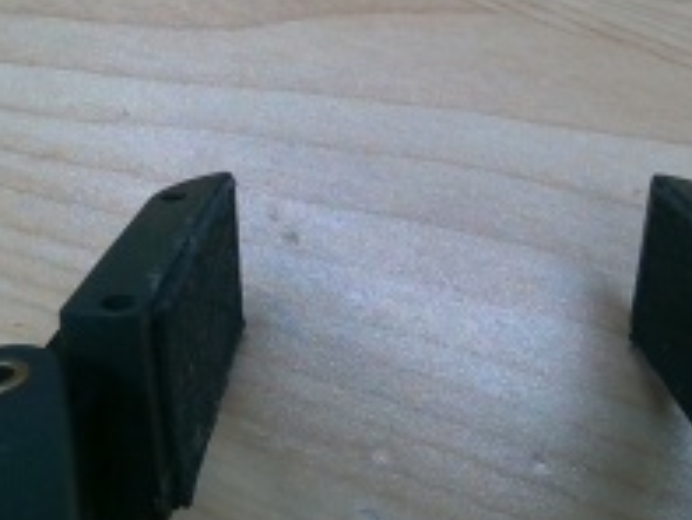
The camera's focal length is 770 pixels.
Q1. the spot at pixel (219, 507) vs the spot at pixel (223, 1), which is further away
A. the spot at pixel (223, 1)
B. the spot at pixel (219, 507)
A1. A

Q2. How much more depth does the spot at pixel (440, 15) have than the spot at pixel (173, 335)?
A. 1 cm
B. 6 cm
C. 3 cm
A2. B

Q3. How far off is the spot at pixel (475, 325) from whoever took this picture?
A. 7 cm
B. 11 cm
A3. B

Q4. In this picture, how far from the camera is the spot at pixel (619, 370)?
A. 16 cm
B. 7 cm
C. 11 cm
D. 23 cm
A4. C

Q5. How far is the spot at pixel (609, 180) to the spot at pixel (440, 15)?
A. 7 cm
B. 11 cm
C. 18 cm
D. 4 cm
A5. D

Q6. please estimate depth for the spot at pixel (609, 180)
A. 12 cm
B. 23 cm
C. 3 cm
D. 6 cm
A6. A

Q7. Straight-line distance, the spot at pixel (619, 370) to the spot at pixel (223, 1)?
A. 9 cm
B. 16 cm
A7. A

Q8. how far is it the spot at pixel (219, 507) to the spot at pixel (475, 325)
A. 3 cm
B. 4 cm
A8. B

